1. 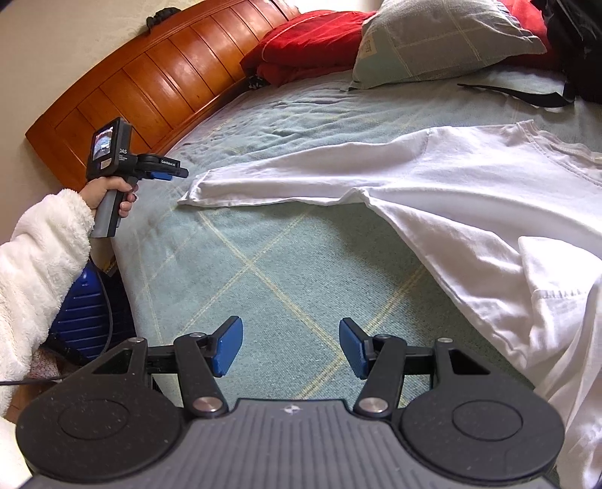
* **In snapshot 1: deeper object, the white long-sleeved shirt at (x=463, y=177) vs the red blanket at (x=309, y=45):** the red blanket
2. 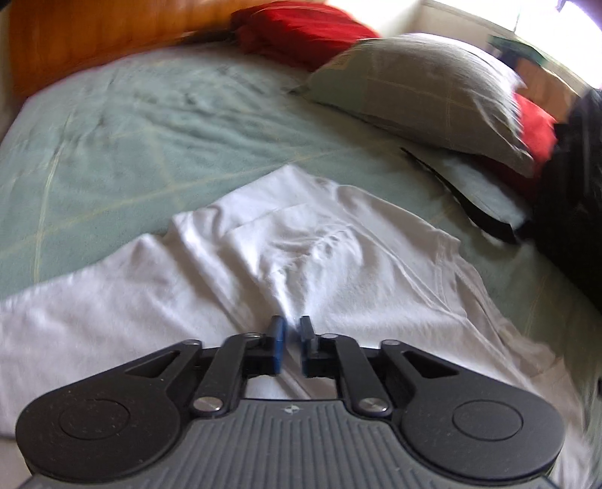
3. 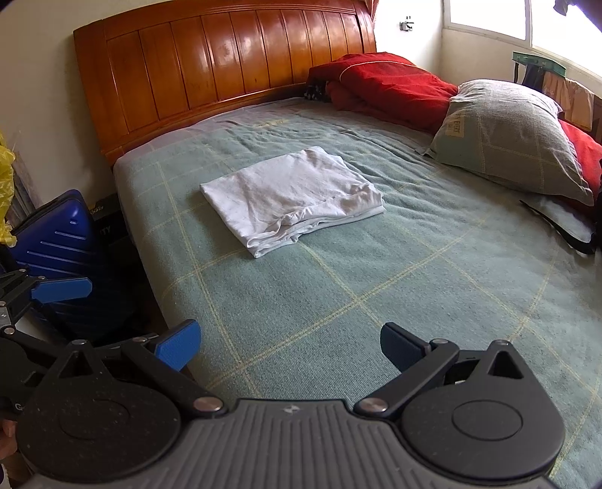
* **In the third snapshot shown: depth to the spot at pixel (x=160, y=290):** 372 mm
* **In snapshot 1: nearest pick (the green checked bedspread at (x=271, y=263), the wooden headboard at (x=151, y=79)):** the green checked bedspread
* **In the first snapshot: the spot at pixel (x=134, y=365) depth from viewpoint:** 70 mm
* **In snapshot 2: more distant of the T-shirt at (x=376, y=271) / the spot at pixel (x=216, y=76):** the spot at pixel (x=216, y=76)
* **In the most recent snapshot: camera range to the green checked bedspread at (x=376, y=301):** 306 mm
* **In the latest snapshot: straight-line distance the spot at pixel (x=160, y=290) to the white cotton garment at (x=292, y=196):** 251 mm
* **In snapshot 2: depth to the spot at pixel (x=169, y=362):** 75 mm
